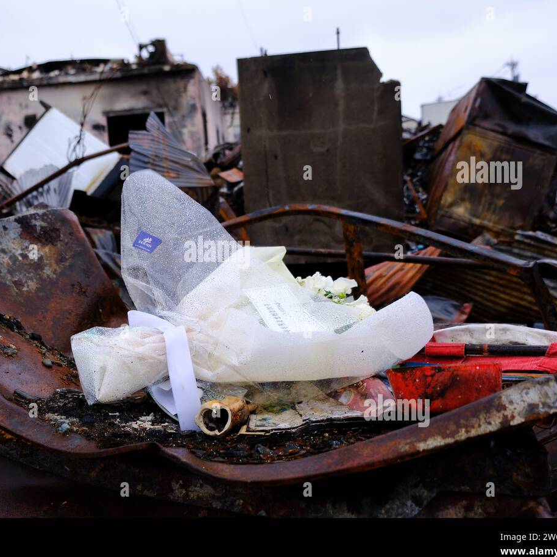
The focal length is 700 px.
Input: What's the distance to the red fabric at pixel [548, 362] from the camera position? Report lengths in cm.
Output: It's 82.5 cm away.
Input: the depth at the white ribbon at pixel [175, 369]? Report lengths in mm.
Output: About 825 mm.
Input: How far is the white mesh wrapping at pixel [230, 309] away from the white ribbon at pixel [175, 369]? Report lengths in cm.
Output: I get 12.0 cm.
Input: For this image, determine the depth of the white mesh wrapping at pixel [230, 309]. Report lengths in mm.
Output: Its depth is about 899 mm.
